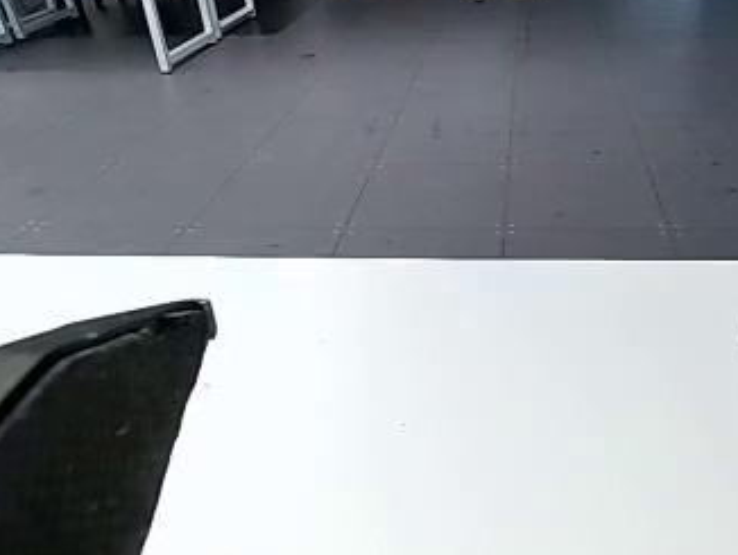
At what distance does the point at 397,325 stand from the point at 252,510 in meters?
0.15

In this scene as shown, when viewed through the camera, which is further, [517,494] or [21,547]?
[517,494]

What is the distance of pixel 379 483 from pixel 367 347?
0.11 m

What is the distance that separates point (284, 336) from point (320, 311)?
0.105 ft

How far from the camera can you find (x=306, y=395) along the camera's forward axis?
0.40 meters

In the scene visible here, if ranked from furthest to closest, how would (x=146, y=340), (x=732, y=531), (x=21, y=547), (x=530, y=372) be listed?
(x=530, y=372) → (x=732, y=531) → (x=146, y=340) → (x=21, y=547)

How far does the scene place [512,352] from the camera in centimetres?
40.5

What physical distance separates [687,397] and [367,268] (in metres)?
0.24

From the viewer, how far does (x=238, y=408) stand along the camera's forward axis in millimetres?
398

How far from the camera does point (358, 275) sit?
49.7cm

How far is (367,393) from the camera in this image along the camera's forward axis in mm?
394

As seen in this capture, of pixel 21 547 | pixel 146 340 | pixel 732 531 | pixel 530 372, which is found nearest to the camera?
pixel 21 547

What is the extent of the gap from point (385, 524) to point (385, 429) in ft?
0.20

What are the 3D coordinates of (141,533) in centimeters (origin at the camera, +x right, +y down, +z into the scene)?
(-2.5, 2.9, 8.4)

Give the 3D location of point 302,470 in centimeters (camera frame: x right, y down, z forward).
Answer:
(-3.2, 9.6, 35.3)

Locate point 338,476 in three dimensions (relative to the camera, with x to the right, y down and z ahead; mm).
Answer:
(-14, 99, 345)

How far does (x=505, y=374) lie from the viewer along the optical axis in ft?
1.28

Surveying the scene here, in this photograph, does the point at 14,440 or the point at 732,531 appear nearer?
the point at 14,440

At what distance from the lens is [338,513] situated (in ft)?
1.07

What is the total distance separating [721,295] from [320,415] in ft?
0.89

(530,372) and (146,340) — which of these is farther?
(530,372)

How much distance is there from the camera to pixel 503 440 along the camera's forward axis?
1.143 ft

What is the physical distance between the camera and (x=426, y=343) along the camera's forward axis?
0.42 meters
